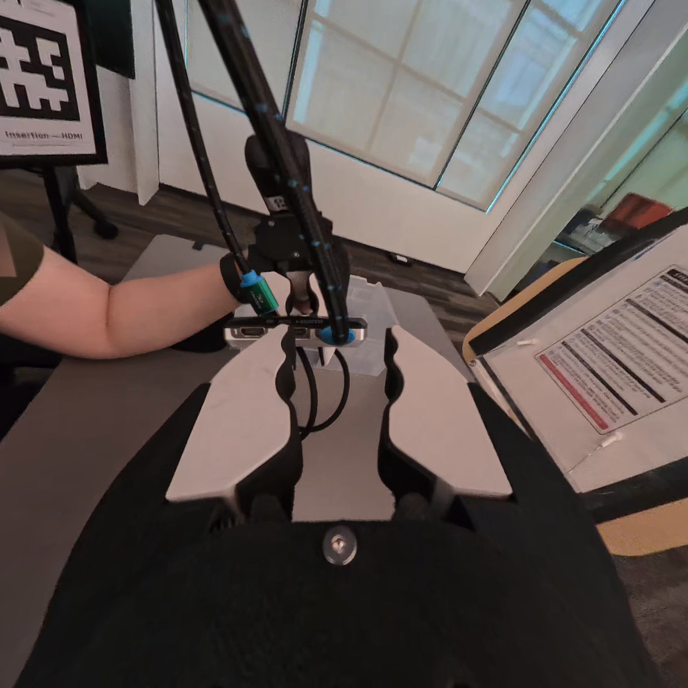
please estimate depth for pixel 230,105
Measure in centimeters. 224.2 centimeters
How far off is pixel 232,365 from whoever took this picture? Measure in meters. 0.101 meters
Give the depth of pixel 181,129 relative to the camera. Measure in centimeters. 224.4 centimeters
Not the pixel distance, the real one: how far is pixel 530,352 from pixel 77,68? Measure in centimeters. 104.9 centimeters
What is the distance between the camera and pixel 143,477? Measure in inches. 2.6 inches
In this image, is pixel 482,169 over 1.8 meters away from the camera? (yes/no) yes
